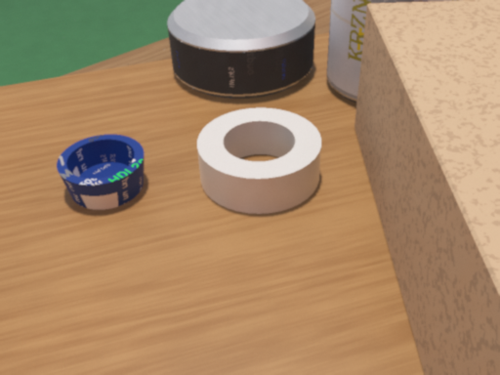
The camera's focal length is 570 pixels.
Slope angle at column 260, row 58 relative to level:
90 deg
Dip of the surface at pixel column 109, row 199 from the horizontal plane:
81 deg
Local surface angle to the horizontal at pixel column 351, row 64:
90 deg
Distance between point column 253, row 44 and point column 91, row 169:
10.5 cm
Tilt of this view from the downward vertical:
51 deg
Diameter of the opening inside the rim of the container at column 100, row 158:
2.9 cm
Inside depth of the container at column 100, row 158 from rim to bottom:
1.2 cm
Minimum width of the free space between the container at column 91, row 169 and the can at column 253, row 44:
6.8 cm
